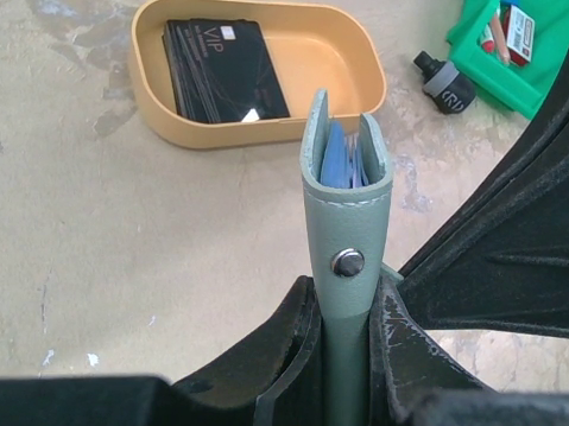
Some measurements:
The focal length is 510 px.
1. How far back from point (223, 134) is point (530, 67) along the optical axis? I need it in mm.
around 189 millimeters
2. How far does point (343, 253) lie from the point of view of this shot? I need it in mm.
around 102 millimeters
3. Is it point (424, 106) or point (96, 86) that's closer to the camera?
point (96, 86)
